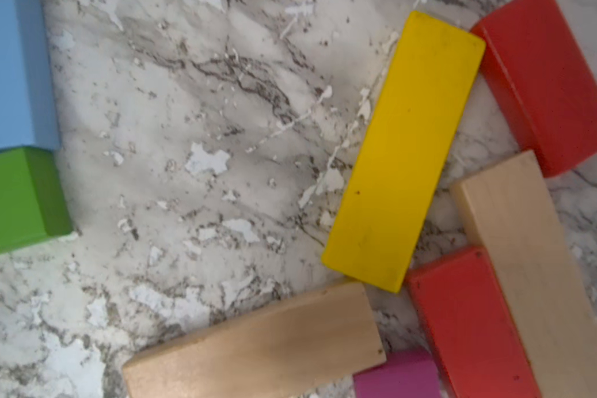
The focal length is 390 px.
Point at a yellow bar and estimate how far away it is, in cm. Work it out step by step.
Pixel: (437, 57)
Opposite edges: (358, 279), (449, 25)
Apparent size = sqrt((449 - 358)^2 + (279 - 25)^2) = 270 px
Real size ≈ 9.0 cm
Depth = focal length * real size / apparent size = 390 * 9.0 / 270 = 13.0 cm
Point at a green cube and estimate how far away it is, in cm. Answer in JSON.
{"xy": [4, 194], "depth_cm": 13.1}
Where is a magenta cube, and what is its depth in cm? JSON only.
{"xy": [399, 386], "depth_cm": 13.9}
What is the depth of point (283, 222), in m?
0.15
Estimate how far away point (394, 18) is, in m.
0.15
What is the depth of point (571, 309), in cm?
14.2
